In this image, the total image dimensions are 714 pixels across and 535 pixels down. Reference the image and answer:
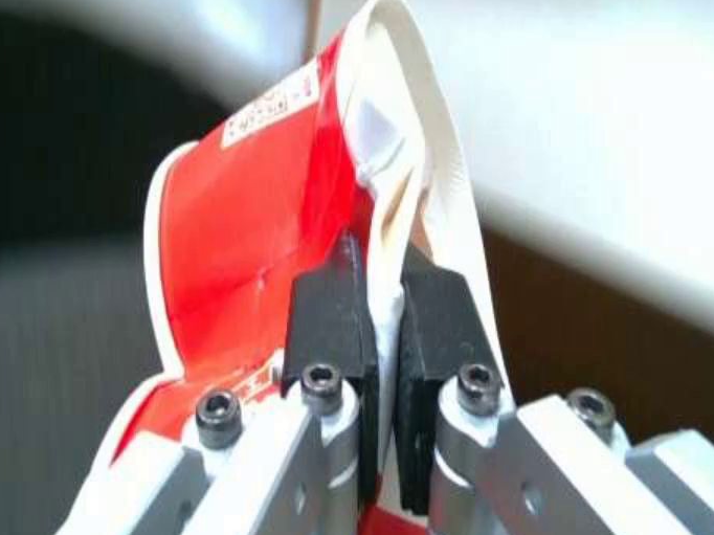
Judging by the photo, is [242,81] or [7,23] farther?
[242,81]

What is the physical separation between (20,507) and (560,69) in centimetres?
44.5

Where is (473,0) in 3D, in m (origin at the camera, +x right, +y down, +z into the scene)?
(0.070, -0.122, 0.311)

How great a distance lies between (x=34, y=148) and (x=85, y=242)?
61 millimetres

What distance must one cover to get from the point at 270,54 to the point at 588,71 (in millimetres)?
256

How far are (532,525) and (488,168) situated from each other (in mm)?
265

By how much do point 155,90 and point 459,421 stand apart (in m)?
0.36

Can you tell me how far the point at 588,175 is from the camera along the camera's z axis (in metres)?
0.28

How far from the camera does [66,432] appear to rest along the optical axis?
390mm

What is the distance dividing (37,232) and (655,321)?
1.267ft

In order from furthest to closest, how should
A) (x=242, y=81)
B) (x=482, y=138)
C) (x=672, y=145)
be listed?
(x=242, y=81)
(x=482, y=138)
(x=672, y=145)

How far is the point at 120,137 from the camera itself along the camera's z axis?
1.212 feet

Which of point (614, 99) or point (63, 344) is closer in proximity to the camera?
point (614, 99)

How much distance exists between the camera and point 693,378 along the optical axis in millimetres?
262

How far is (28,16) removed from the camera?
303mm

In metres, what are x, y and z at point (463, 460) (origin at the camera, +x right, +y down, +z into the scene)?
(0.018, 0.025, 0.089)

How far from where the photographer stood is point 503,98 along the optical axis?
30.9 centimetres

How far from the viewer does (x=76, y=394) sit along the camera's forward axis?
1.272 feet

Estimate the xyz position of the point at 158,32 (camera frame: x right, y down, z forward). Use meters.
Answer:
(-0.147, -0.130, 0.363)

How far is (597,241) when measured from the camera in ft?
0.94

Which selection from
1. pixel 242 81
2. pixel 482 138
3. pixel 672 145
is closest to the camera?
pixel 672 145

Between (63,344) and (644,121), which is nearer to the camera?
(644,121)

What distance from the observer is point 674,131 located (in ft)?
0.82
